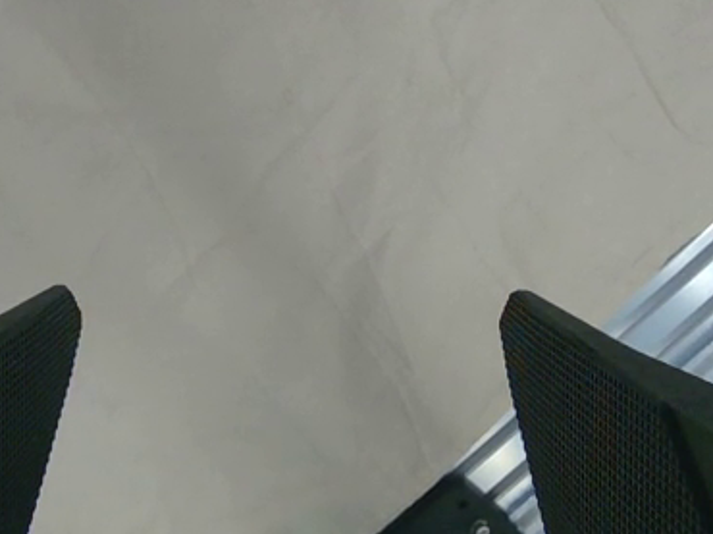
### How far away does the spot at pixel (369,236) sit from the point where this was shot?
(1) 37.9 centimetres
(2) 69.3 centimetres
1

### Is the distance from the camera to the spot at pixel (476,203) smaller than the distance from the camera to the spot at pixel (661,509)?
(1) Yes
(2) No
2

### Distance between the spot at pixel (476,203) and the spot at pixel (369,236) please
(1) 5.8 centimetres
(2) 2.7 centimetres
1

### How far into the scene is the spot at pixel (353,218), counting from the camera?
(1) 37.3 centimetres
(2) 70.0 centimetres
1

